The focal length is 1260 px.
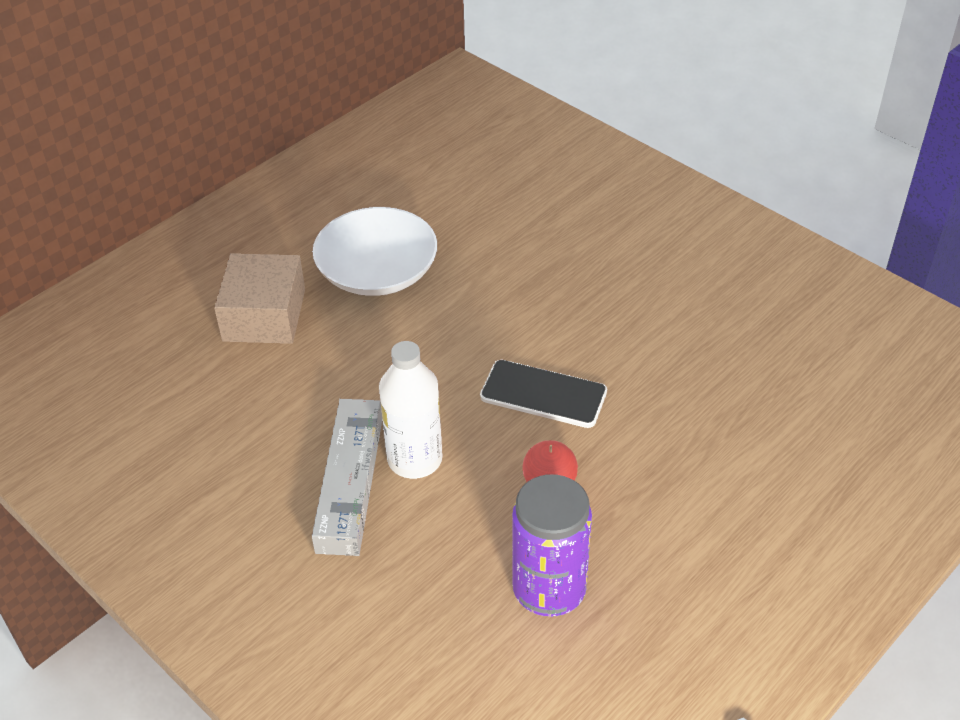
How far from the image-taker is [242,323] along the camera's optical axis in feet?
5.143

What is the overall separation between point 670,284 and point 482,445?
1.196ft

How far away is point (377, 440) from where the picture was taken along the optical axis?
1.466 m

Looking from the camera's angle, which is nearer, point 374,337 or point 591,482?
point 591,482

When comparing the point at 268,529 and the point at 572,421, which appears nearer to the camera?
the point at 268,529

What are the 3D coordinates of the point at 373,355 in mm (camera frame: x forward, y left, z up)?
(1573, 133, 6)

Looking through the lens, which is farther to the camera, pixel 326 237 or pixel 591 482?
pixel 326 237

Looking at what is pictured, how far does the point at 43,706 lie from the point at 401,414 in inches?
39.67

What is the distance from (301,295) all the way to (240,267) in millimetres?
87

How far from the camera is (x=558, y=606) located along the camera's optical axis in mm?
1291

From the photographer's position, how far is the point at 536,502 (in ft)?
4.022

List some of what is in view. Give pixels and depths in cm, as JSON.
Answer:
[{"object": "bowl", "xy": [375, 250], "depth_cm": 170.2}, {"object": "phone", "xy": [544, 393], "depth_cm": 151.3}]

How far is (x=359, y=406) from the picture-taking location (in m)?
1.470

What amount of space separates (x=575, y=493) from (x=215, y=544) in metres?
0.415

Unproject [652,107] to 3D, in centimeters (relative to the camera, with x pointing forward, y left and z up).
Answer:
(307.6, -42.0, 61.4)

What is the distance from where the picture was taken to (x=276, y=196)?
1.792m

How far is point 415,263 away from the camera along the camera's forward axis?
1.677 meters

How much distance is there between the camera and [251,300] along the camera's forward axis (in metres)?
1.557
